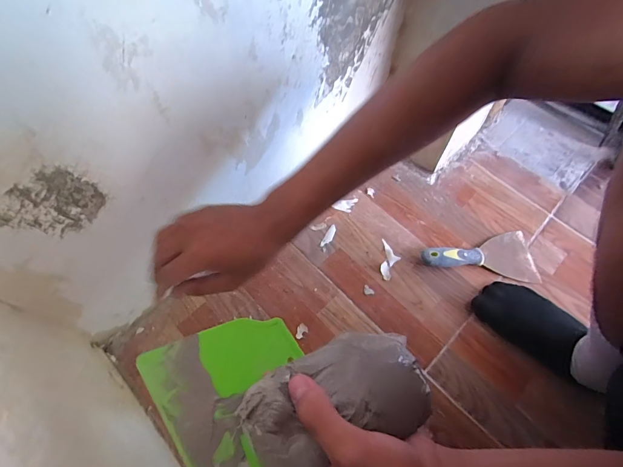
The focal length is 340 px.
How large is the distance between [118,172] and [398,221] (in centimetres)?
46.5

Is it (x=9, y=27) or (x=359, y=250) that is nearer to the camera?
(x=9, y=27)

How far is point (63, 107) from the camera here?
25.9 cm

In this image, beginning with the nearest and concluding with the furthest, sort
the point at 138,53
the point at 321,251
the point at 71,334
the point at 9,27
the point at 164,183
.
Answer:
the point at 9,27
the point at 138,53
the point at 164,183
the point at 71,334
the point at 321,251

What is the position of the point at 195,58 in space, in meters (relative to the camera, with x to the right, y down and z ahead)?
(-0.105, -0.159, 0.308)

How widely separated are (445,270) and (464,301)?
0.059m

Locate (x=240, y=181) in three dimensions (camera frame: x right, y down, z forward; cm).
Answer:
(-10.0, -7.4, 48.0)

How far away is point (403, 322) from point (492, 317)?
0.143 meters

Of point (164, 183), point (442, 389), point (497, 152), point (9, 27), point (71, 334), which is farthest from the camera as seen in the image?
point (497, 152)

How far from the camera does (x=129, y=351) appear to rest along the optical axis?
1.663 feet

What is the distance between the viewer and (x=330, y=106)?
52.5cm

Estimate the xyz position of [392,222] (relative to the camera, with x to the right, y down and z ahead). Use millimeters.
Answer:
(151, -20, 632)

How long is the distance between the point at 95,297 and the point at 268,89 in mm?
342

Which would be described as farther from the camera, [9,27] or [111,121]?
[111,121]

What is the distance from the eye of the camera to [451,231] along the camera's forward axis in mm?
625

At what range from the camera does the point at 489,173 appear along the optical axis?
69.8cm

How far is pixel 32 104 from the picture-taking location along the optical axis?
0.245 meters

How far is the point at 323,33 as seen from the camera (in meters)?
0.407

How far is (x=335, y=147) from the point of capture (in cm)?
30.8

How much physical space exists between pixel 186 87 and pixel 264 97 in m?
0.108

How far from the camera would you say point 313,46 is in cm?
41.3

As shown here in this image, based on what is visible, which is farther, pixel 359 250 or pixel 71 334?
pixel 359 250

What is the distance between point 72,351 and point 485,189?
73.4 centimetres
